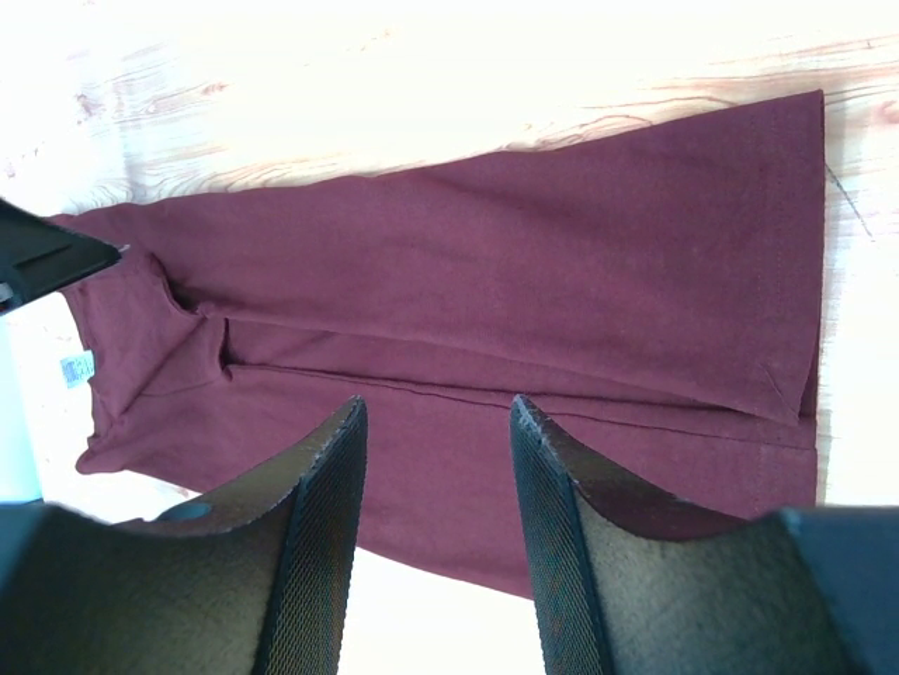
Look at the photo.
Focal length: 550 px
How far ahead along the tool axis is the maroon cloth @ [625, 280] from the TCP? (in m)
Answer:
0.093 meters.
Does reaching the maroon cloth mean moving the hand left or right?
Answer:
Right.
